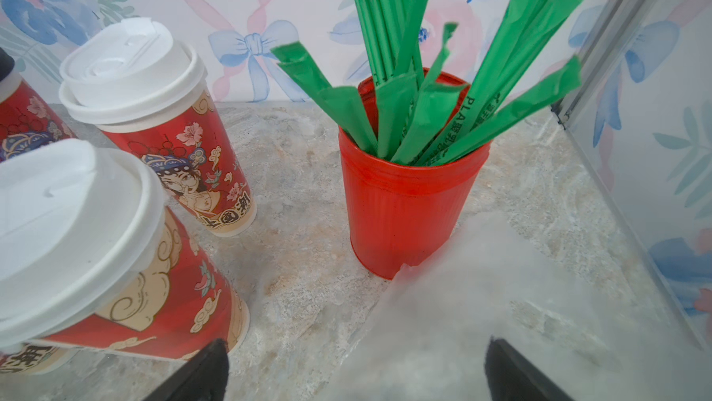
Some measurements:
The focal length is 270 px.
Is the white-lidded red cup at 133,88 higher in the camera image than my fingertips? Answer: Yes.
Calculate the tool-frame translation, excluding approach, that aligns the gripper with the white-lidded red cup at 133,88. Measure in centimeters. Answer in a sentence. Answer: The sideways and vertical offset from the gripper's axis to the white-lidded red cup at 133,88 is 14.5 centimeters to the left and 7.3 centimeters up.
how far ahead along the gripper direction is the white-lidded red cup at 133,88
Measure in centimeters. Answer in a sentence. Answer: The forward distance from the fingertips along the tool axis to the white-lidded red cup at 133,88 is 11.4 centimeters.
